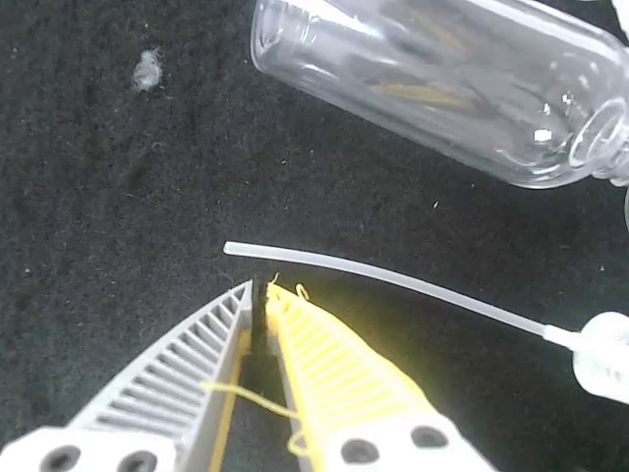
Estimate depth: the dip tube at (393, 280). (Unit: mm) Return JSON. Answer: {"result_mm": 139}
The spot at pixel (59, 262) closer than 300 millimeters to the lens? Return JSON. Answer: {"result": true}
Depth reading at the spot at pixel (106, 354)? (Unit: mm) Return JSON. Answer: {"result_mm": 140}
